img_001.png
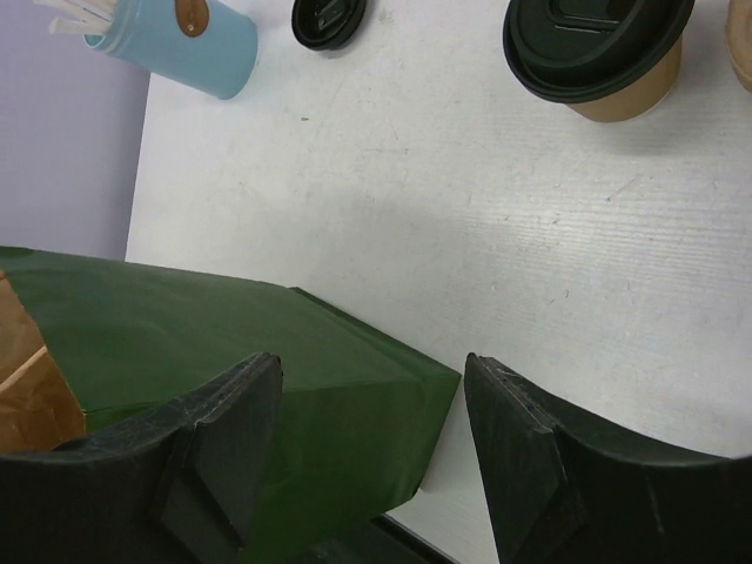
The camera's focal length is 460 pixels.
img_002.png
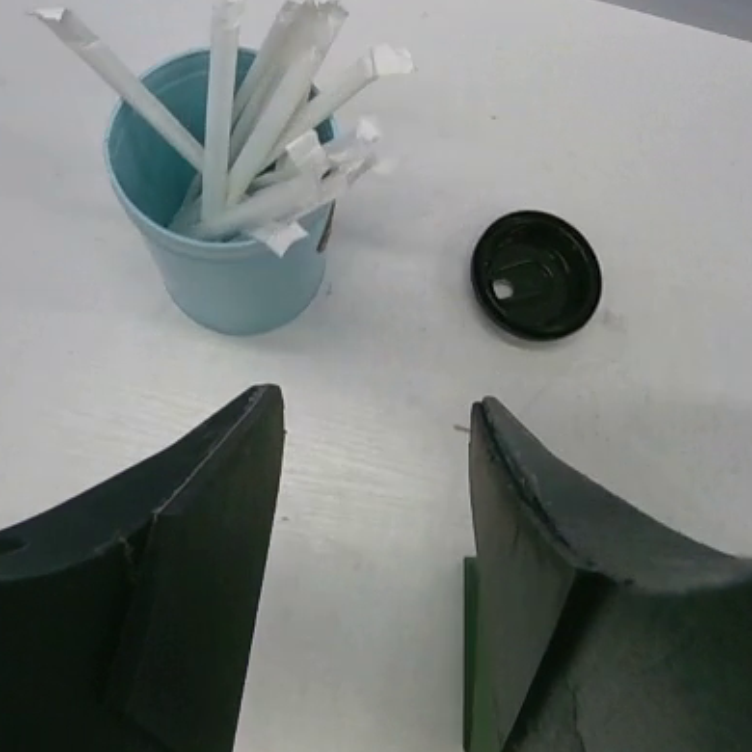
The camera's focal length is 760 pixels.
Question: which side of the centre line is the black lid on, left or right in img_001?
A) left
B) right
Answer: B) right

